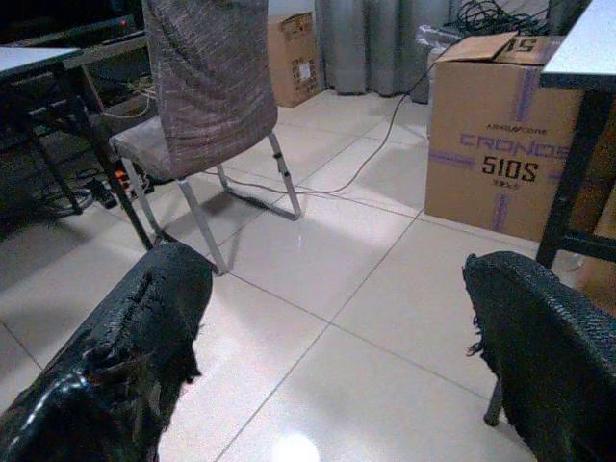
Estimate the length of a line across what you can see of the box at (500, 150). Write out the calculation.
Real size ≈ 60.7 cm
Opposite edges: (493, 229), (513, 32)
Size in the image = √((513 − 493)² + (229 − 32)²) = 198 px
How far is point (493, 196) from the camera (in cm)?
118.6
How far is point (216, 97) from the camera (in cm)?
100.3
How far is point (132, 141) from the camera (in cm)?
123.1
